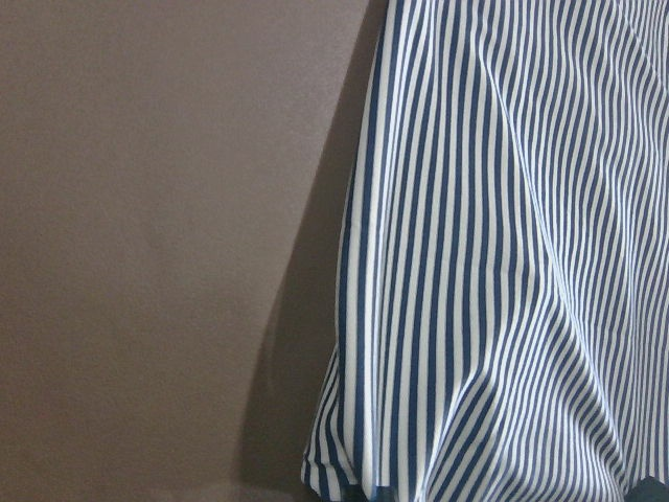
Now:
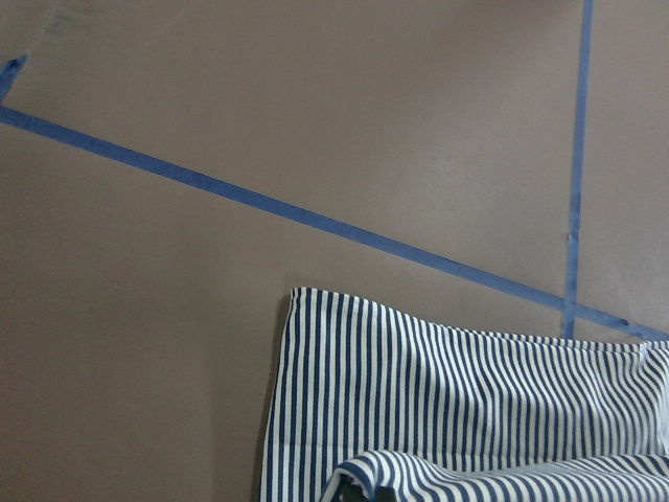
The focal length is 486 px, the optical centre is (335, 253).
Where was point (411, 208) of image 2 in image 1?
out of view
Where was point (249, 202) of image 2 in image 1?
out of view
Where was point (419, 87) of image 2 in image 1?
out of view
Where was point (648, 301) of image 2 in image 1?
out of view
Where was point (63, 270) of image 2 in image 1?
out of view
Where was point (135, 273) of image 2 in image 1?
out of view
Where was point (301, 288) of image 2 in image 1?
out of view
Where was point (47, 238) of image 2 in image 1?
out of view
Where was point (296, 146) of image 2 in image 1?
out of view
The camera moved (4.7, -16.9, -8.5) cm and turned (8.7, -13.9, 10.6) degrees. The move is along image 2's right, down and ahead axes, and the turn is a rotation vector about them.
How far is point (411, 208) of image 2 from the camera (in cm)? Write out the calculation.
Same point in image 1: out of view, so can't triangulate
Depth ~ 34.1 cm
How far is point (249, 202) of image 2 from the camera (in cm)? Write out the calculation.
Same point in image 1: out of view, so can't triangulate
Depth ~ 31.2 cm
